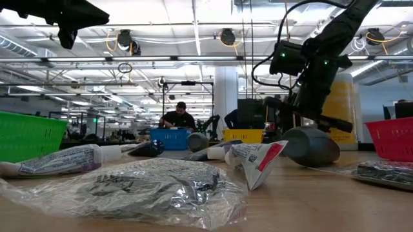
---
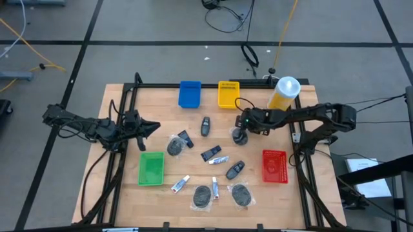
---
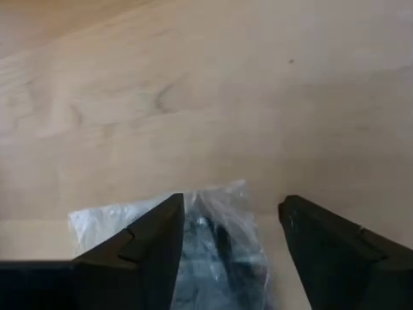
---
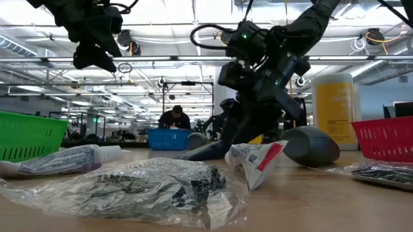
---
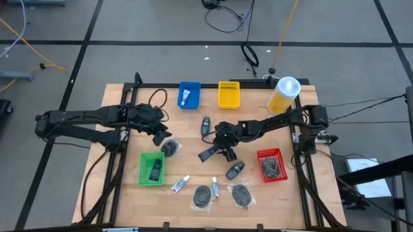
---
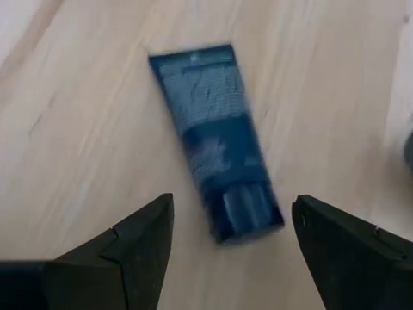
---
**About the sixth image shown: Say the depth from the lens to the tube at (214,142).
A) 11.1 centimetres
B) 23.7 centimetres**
A)

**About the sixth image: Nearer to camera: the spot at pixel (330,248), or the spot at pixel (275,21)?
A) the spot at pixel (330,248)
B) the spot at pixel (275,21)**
A)

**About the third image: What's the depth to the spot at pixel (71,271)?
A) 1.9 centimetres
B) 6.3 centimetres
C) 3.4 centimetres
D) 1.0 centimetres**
C)

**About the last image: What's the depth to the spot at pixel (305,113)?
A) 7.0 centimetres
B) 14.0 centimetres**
B)

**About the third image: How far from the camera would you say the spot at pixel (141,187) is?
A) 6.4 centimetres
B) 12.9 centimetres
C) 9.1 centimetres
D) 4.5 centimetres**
B)

